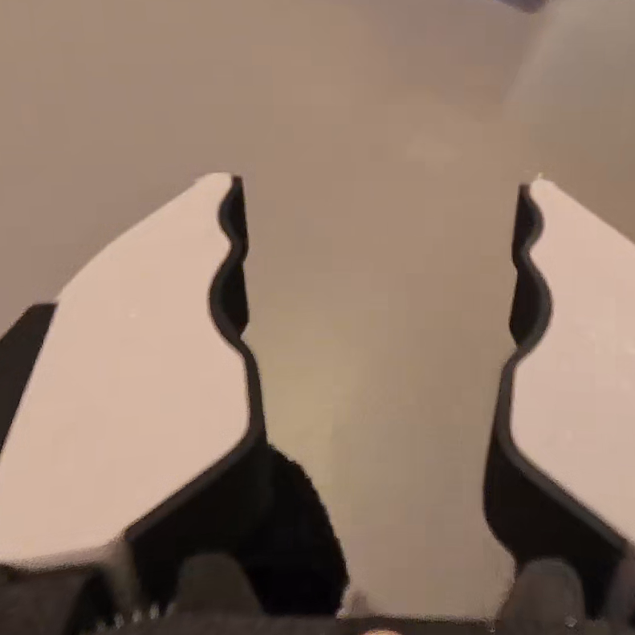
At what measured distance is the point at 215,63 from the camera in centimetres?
39.2

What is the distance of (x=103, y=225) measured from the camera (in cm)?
32.8

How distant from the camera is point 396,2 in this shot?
0.448m

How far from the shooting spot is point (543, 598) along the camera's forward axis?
0.060m

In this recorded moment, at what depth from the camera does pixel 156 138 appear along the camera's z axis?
0.358m

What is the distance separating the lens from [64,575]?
2.61 inches

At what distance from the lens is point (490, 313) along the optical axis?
1.095ft
